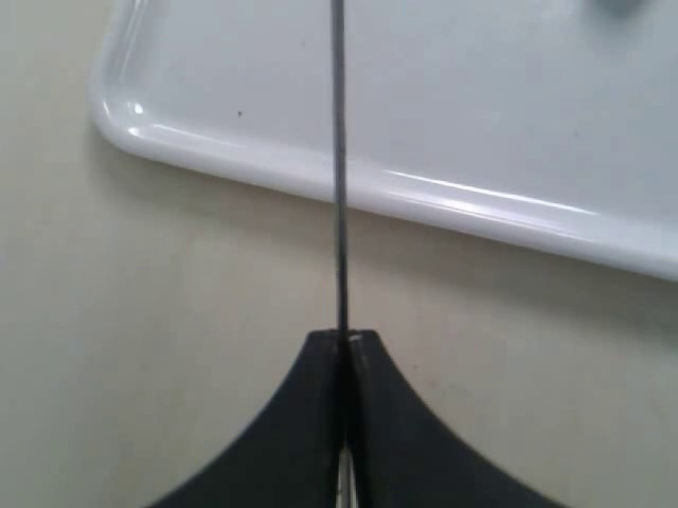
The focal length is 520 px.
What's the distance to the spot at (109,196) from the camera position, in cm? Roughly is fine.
21 centimetres.
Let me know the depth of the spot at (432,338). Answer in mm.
173 millimetres.
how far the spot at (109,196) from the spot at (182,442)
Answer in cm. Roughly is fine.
10 centimetres.
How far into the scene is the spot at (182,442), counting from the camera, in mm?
181 millimetres.
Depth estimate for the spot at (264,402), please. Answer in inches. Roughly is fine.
7 inches.
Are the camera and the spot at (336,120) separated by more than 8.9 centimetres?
Yep.
